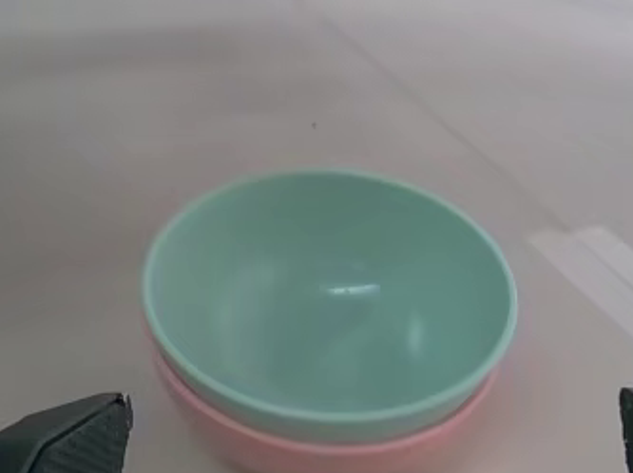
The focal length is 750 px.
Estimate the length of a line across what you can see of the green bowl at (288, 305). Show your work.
Real size ~ 13.3 cm
Endpoints: (145, 305), (516, 305)
Size in the image = 516 - 145 = 371 px
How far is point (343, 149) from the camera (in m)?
0.495
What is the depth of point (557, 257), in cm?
42.9
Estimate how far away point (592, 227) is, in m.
0.457
